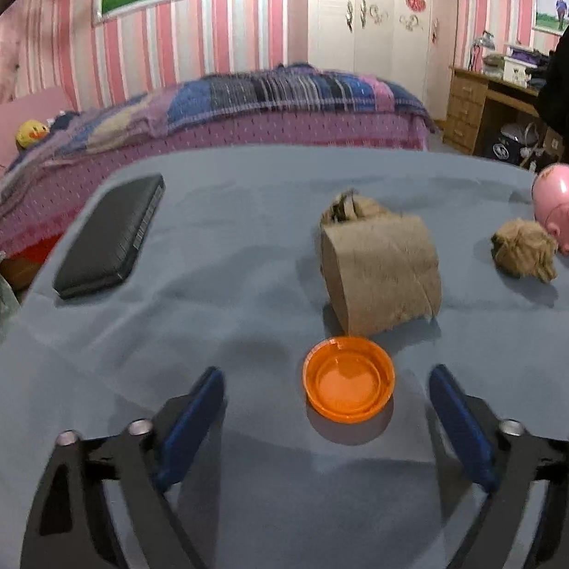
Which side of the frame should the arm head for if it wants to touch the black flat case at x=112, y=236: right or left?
Left.
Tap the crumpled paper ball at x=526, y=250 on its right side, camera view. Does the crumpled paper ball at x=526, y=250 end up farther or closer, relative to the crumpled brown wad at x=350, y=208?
Closer.
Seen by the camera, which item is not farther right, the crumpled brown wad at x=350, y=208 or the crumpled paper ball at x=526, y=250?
The crumpled brown wad.
